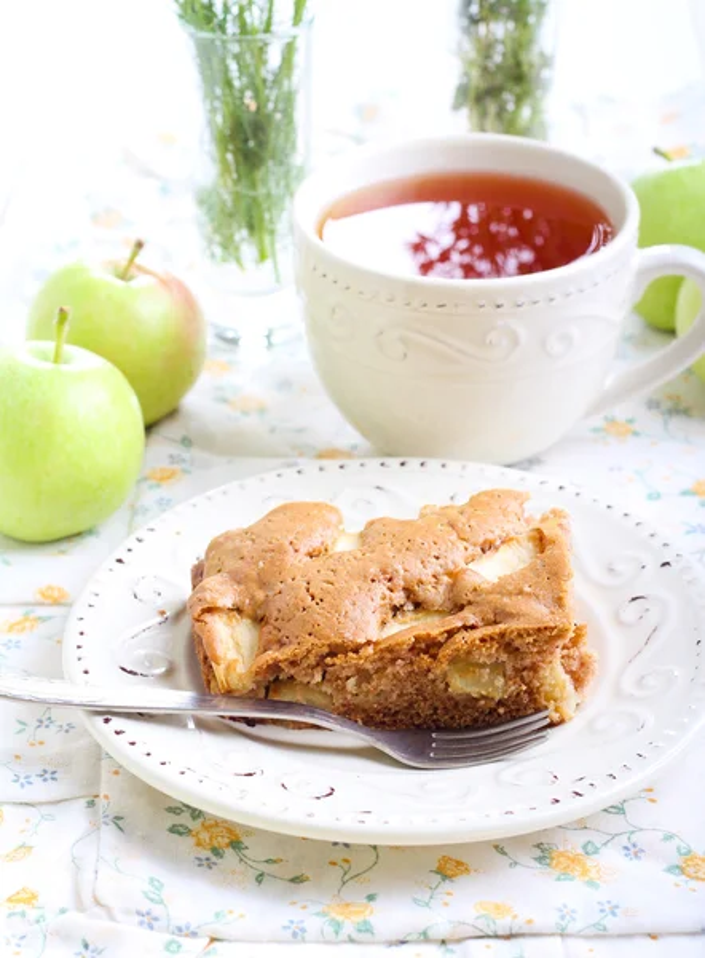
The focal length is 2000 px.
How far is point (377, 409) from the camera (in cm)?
62.9
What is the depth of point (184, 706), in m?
0.520
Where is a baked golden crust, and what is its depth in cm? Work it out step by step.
Pixel: (396, 612)
Endpoints: (189, 605), (584, 631)
Apparent size = sqrt((584 - 189)**2 + (631 - 605)**2) = 396 px
Actual size ~ 10.7 cm
Distance = focal length * actual size / apparent size = 2000 * 10.7 / 396 = 54.0 cm
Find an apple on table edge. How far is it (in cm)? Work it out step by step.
Pixel: (129, 326)
Endpoints: (53, 273), (200, 372)
Apparent size = sqrt((200 - 53)**2 + (372 - 273)**2) = 177 px
Actual size ~ 5.9 cm
Distance = focal length * actual size / apparent size = 2000 * 5.9 / 177 = 66.7 cm
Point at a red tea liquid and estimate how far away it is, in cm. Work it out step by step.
Pixel: (466, 227)
Endpoints: (319, 227), (613, 227)
Apparent size = 613 - 319 = 294 px
Actual size ~ 9.4 cm
Distance = focal length * actual size / apparent size = 2000 * 9.4 / 294 = 63.9 cm
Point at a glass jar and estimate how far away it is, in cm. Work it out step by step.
Pixel: (249, 174)
Endpoints: (243, 337), (256, 34)
Apparent size = sqrt((256 - 243)**2 + (337 - 34)**2) = 303 px
Actual size ~ 10.5 cm
Distance = focal length * actual size / apparent size = 2000 * 10.5 / 303 = 69.3 cm
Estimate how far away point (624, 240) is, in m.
0.611
